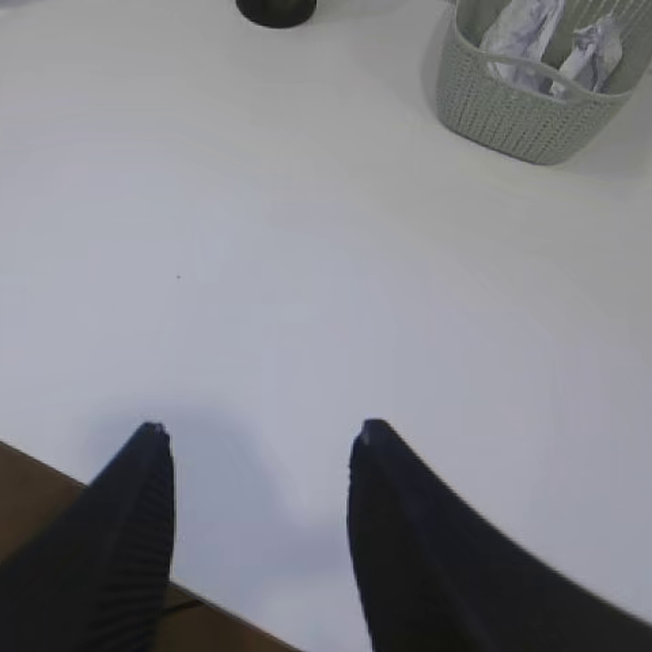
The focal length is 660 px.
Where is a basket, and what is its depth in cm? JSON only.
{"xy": [535, 128], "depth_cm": 52.9}
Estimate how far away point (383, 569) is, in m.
0.10
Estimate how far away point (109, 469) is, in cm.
9.8
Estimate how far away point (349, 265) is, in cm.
50.9
